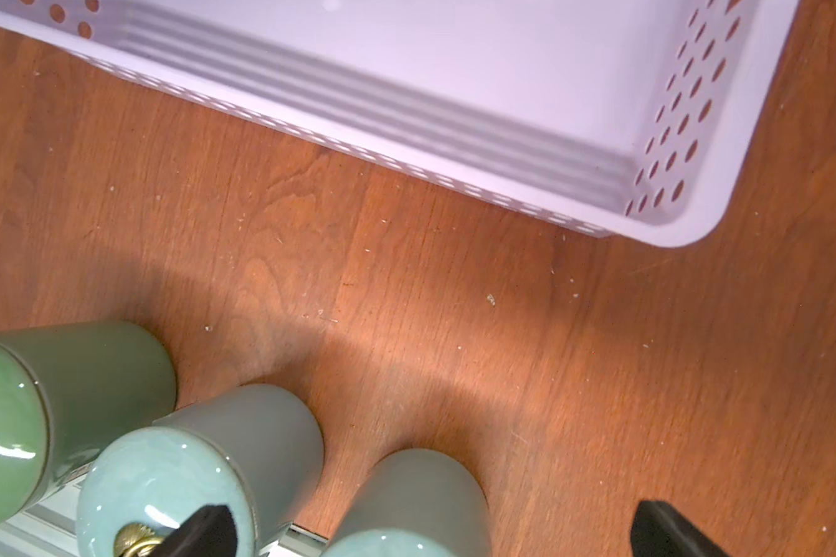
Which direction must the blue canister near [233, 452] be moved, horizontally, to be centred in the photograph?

right

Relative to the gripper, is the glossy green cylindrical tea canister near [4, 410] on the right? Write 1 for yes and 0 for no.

0

